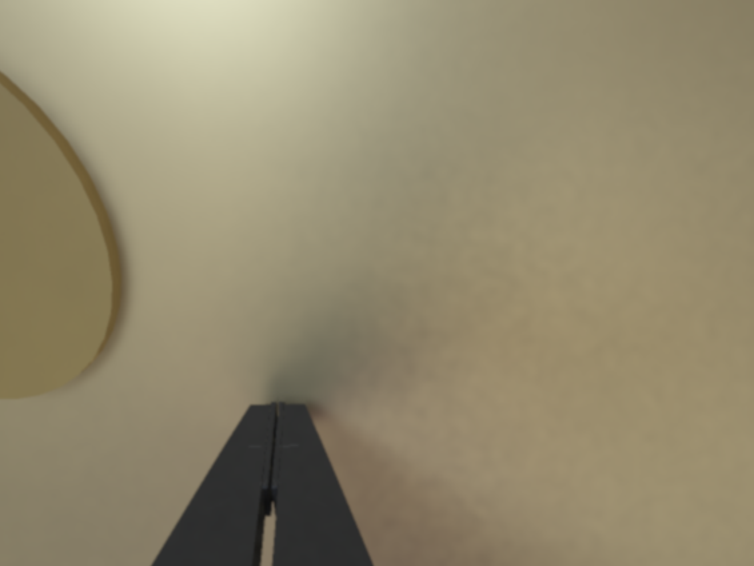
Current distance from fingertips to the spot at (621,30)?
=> 10.8 cm
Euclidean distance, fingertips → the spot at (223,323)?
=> 2.9 cm
